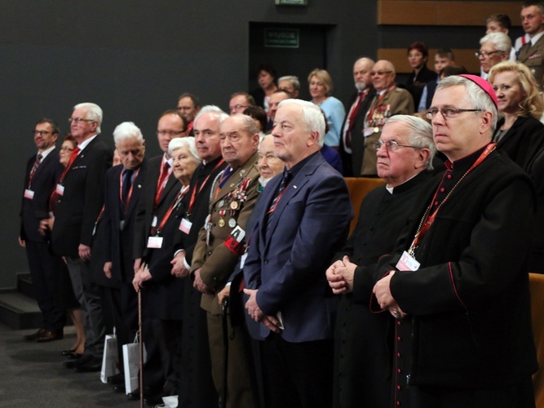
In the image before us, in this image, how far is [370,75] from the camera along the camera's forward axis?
7.13 meters

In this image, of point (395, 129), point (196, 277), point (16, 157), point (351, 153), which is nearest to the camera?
point (395, 129)

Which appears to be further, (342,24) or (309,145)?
(342,24)

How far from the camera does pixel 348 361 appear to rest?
293 cm

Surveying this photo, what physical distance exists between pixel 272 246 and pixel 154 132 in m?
5.85

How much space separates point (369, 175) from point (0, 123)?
407cm

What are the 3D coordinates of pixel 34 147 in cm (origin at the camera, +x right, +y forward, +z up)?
(-250, 845, 60)

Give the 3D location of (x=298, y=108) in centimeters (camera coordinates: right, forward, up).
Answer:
(11, 331, 39)

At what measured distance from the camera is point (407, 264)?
2319mm

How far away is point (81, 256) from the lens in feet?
19.0

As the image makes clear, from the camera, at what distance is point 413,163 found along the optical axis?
9.77 ft

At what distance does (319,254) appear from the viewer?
10.3 feet

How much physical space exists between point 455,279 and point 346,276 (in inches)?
31.6

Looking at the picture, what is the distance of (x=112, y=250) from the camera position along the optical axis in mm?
5274

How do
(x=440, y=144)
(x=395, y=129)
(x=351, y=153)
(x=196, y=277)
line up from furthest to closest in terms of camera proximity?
(x=351, y=153) → (x=196, y=277) → (x=395, y=129) → (x=440, y=144)

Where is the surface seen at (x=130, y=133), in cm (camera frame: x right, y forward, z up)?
(-91, 515, 45)

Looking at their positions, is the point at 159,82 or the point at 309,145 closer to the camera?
the point at 309,145

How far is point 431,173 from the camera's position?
3.04 meters

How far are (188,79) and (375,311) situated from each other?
6.69m

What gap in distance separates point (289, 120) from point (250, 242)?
0.55 m

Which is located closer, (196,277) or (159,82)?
(196,277)

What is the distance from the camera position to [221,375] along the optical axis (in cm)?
383

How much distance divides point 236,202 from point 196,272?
411mm
